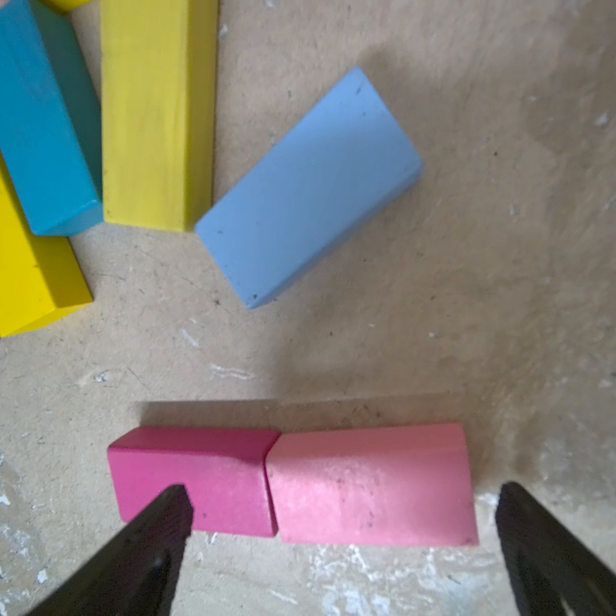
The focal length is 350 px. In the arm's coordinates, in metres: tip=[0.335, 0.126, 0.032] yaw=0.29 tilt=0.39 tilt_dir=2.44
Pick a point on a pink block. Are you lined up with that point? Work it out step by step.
Pink block: at (374, 483)
Spot straight below the gripper: (346, 486)
Offset right in the image ≈ 0.009 m
Offset up in the image ≈ 0.003 m
Image right, in the arm's axes = (cos(yaw), sin(yaw)) = (cos(0.29), sin(0.29)) = (0.958, 0.286)
Image up, in the arm's axes = (-sin(yaw), cos(yaw)) = (-0.286, 0.958)
Move = offset right × image right + offset up × image up = 0.009 × (0.958, 0.286) + 0.003 × (-0.286, 0.958) = (0.008, 0.005) m
Target = tip + move = (0.335, 0.126) + (0.008, 0.005) = (0.343, 0.131) m
Distance to move = √(0.008² + 0.005²) = 0.009 m
Lined up (within 0.02 m)? 0.009 < 0.02, so yes
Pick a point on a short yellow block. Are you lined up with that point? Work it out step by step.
Short yellow block: at (3, 234)
Spot straight below the gripper: (346, 486)
Offset right in the image ≈ -0.117 m
Offset up in the image ≈ 0.069 m
Image right, in the arm's axes = (cos(yaw), sin(yaw)) = (cos(0.29), sin(0.29)) = (0.958, 0.286)
Image up, in the arm's axes = (-sin(yaw), cos(yaw)) = (-0.286, 0.958)
Move = offset right × image right + offset up × image up = -0.117 × (0.958, 0.286) + 0.069 × (-0.286, 0.958) = (-0.132, 0.033) m
Target = tip + move = (0.335, 0.126) + (-0.132, 0.033) = (0.203, 0.159) m
Distance to move = √((-0.132)² + 0.033²) = 0.136 m
Lined up (within 0.02 m)? 0.136 ≥ 0.02, so no
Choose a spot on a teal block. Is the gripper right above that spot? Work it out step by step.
Teal block: at (33, 117)
Spot straight below the gripper: (346, 486)
Offset right in the image ≈ -0.098 m
Offset up in the image ≈ 0.102 m
Image right, in the arm's axes = (cos(yaw), sin(yaw)) = (cos(0.29), sin(0.29)) = (0.958, 0.286)
Image up, in the arm's axes = (-sin(yaw), cos(yaw)) = (-0.286, 0.958)
Move = offset right × image right + offset up × image up = -0.098 × (0.958, 0.286) + 0.102 × (-0.286, 0.958) = (-0.123, 0.070) m
Target = tip + move = (0.335, 0.126) + (-0.123, 0.070) = (0.212, 0.196) m
Distance to move = √((-0.123)² + 0.070²) = 0.142 m
Lined up (within 0.02 m)? 0.142 ≥ 0.02, so no
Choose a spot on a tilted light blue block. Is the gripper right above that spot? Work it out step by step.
Tilted light blue block: at (307, 186)
Spot straight below the gripper: (346, 486)
Offset right in the image ≈ -0.010 m
Offset up in the image ≈ 0.080 m
Image right, in the arm's axes = (cos(yaw), sin(yaw)) = (cos(0.29), sin(0.29)) = (0.958, 0.286)
Image up, in the arm's axes = (-sin(yaw), cos(yaw)) = (-0.286, 0.958)
Move = offset right × image right + offset up × image up = -0.010 × (0.958, 0.286) + 0.080 × (-0.286, 0.958) = (-0.032, 0.074) m
Target = tip + move = (0.335, 0.126) + (-0.032, 0.074) = (0.303, 0.200) m
Distance to move = √((-0.032)² + 0.074²) = 0.081 m
Lined up (within 0.02 m)? 0.081 ≥ 0.02, so no
